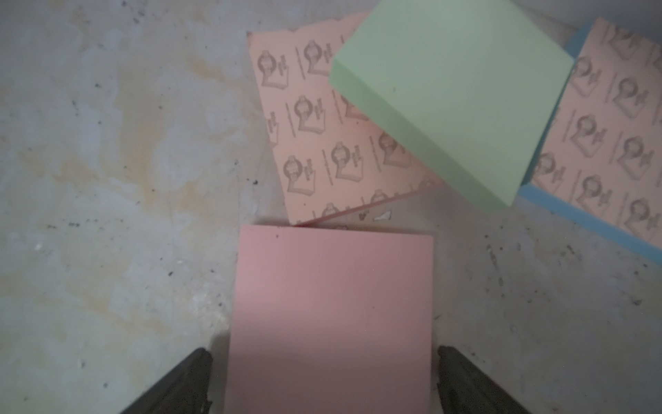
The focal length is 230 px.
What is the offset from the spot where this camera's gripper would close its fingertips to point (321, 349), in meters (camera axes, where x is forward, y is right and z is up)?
(-0.011, -0.003, 0.006)

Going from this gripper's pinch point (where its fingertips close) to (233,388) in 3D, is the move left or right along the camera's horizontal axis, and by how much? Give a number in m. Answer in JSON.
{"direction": "left", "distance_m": 0.034}

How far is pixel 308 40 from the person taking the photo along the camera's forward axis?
10.5cm

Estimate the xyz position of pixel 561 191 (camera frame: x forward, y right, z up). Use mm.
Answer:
(92, 94, 9)

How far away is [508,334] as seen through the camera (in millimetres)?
96

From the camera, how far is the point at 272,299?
0.086 m

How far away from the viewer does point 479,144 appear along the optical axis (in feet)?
0.265

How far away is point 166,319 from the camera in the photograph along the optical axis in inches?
3.85

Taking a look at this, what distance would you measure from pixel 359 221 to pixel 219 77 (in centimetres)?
9.0

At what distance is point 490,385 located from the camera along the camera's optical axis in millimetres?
71

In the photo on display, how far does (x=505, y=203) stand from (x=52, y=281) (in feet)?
0.599

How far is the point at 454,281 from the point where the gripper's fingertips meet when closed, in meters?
0.059

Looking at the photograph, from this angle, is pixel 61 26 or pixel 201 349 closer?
pixel 201 349

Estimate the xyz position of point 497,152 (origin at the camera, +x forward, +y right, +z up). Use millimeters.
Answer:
(81, 60, 21)

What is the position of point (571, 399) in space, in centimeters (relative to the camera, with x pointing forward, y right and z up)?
(9.4, 9.9, -6.9)

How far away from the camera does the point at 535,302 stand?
0.097 m

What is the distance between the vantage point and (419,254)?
90 millimetres

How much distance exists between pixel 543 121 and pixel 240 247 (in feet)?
0.400

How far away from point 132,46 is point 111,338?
12.3 cm

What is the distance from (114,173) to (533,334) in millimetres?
192

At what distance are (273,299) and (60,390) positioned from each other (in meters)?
0.098

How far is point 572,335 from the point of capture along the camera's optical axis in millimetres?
96
